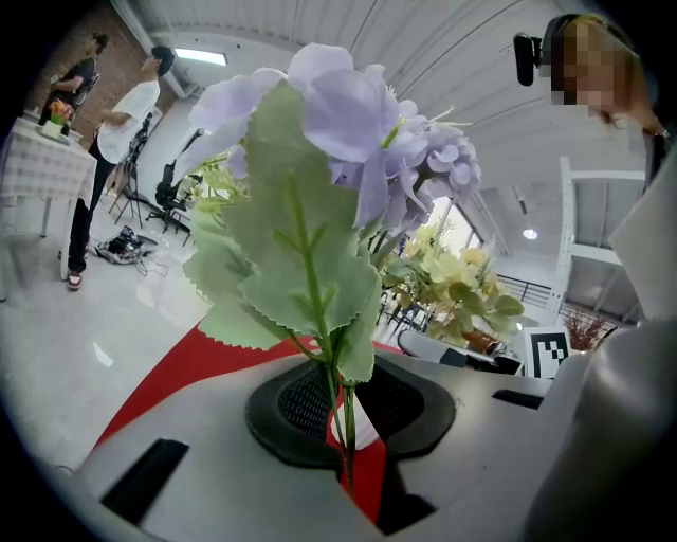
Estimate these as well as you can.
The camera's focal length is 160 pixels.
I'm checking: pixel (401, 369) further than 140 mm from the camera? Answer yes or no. No.
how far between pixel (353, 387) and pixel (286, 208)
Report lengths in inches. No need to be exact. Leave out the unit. 4
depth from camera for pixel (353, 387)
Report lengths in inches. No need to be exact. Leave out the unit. 4
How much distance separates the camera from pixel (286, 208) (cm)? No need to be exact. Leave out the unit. 6
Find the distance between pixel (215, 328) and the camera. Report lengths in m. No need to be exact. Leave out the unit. 0.07
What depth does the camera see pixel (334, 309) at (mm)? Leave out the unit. 76
